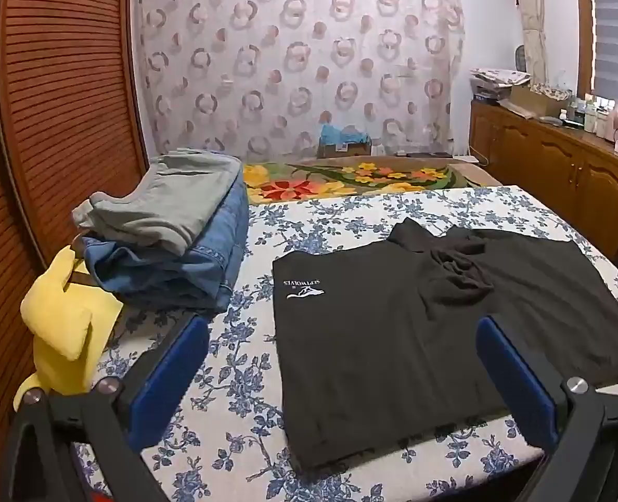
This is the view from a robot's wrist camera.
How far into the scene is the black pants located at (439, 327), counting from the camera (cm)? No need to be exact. 29 cm.
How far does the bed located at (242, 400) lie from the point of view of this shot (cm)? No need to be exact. 25 cm.
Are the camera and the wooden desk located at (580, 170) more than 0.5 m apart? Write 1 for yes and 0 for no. 1
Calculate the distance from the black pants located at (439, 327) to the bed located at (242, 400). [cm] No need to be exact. 20 cm.
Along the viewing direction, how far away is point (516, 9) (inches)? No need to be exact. 60 in.
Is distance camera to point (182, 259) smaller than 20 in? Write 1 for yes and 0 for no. 1
